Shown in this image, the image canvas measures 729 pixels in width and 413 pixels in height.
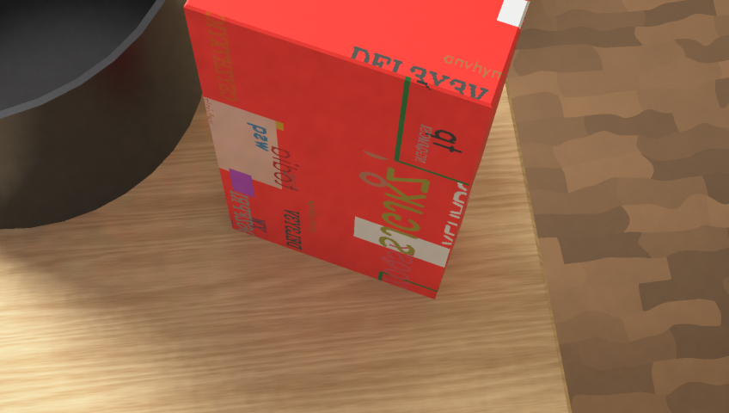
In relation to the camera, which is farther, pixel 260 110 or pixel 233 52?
pixel 260 110

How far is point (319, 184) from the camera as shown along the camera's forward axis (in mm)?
363

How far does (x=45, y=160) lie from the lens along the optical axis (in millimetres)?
384

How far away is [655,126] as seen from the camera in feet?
4.798

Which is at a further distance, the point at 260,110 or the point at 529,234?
the point at 529,234

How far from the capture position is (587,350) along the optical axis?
4.336ft

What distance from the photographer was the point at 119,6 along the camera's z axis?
1.562 feet

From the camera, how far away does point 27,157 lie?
14.85 inches

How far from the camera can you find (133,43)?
36.3 cm

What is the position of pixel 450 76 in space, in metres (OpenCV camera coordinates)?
(0.024, -0.036, 0.280)

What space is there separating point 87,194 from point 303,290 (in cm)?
9.9

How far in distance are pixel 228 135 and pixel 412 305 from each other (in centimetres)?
11.9

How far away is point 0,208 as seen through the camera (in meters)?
0.412

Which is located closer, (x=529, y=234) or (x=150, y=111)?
(x=150, y=111)

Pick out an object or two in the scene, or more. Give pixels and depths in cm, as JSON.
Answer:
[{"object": "box", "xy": [354, 122], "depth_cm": 31.2}]

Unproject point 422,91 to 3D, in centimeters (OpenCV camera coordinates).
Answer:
(1.6, -3.2, 28.2)

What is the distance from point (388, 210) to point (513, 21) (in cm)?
9.7

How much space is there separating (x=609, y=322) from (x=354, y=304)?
97.9cm
